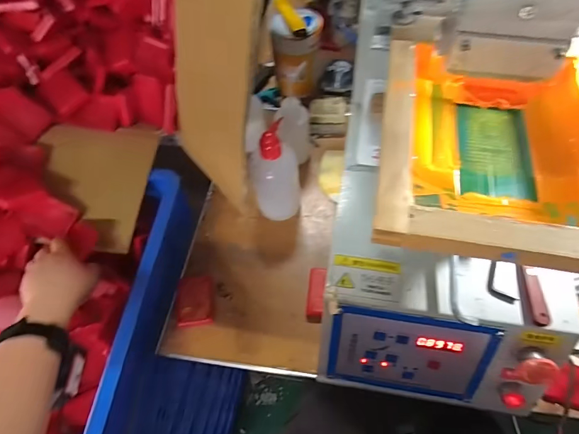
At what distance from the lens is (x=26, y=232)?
1.884 ft

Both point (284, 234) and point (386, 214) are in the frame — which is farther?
point (284, 234)

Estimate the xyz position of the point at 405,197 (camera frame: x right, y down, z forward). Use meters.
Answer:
(0.092, -0.015, 0.286)

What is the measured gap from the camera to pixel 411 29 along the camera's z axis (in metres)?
0.388

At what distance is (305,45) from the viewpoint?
0.727 meters

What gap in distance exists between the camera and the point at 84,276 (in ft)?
1.670

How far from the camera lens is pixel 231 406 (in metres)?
1.028

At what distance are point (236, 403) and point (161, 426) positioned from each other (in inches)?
20.64

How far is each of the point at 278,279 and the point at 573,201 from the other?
1.418 ft

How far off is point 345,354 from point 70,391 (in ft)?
1.057

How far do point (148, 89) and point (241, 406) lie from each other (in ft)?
3.067

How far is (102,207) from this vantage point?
61.2 centimetres

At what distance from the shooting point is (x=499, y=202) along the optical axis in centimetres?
30.8

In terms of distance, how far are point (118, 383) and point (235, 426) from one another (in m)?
0.750

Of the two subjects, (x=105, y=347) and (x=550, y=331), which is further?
(x=105, y=347)

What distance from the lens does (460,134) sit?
0.350 meters

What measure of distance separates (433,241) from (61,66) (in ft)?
2.313

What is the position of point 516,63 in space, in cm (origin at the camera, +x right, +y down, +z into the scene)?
(20.7, -13.9, 33.0)

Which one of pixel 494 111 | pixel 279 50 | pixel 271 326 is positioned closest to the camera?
pixel 494 111

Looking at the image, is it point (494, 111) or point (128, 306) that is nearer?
point (494, 111)

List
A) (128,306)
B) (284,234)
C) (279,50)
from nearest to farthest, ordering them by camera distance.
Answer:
(128,306) < (284,234) < (279,50)

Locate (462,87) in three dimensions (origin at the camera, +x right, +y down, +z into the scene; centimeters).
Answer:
(17.6, -13.1, 37.0)

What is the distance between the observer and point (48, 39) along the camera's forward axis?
68.3 centimetres
